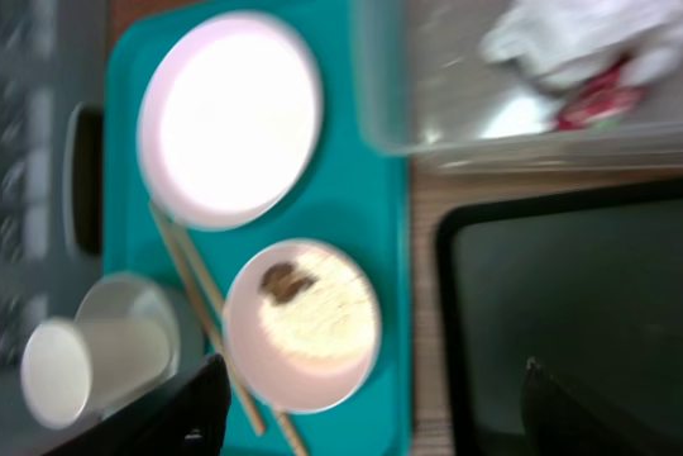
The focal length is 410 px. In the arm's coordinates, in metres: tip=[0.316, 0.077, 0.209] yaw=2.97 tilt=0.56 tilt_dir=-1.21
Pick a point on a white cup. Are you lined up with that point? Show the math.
White cup: pixel (94, 359)
Spot straight below the gripper: (464, 287)
Gap right in the picture ≈ -0.266 m
Gap up in the picture ≈ -0.056 m
Picture right, in the arm's axes = (cos(yaw), sin(yaw)) = (cos(2.97), sin(2.97)) = (-0.985, 0.171)
Picture up, in the arm's axes = (-sin(yaw), cos(yaw)) = (-0.171, -0.985)
Move = gap right × picture right + gap up × picture up = -0.266 × (-0.985, 0.171) + (-0.056) × (-0.171, -0.985) = (0.272, 0.010) m
New position = tip + move = (0.316, 0.077) + (0.272, 0.010) = (0.588, 0.087) m
Distance to move = √(0.272² + 0.010²) = 0.272 m
Lined up (within 0.02 m)? 0.272 ≥ 0.02, so no
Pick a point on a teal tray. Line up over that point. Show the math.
Teal tray: pixel (344, 208)
Spot straight below the gripper: (464, 287)
Gap right in the picture ≈ -0.096 m
Gap up in the picture ≈ 0.061 m
Picture right, in the arm's axes = (cos(yaw), sin(yaw)) = (cos(2.97), sin(2.97)) = (-0.985, 0.171)
Picture up, in the arm's axes = (-sin(yaw), cos(yaw)) = (-0.171, -0.985)
Move = gap right × picture right + gap up × picture up = -0.096 × (-0.985, 0.171) + 0.061 × (-0.171, -0.985) = (0.084, -0.077) m
New position = tip + move = (0.316, 0.077) + (0.084, -0.077) = (0.400, 0.000) m
Distance to move = √(0.084² + (-0.077)²) = 0.114 m
Lined up before the move (within 0.02 m)? 0.114 ≥ 0.02, so no
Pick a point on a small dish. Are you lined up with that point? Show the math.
Small dish: pixel (299, 390)
Spot straight below the gripper: (464, 287)
Gap right in the picture ≈ -0.122 m
Gap up in the picture ≈ -0.081 m
Picture right, in the arm's axes = (cos(yaw), sin(yaw)) = (cos(2.97), sin(2.97)) = (-0.985, 0.171)
Picture up, in the arm's axes = (-sin(yaw), cos(yaw)) = (-0.171, -0.985)
Move = gap right × picture right + gap up × picture up = -0.122 × (-0.985, 0.171) + (-0.081) × (-0.171, -0.985) = (0.134, 0.059) m
New position = tip + move = (0.316, 0.077) + (0.134, 0.059) = (0.450, 0.136) m
Distance to move = √(0.134² + 0.059²) = 0.146 m
Lined up (within 0.02 m)? 0.146 ≥ 0.02, so no
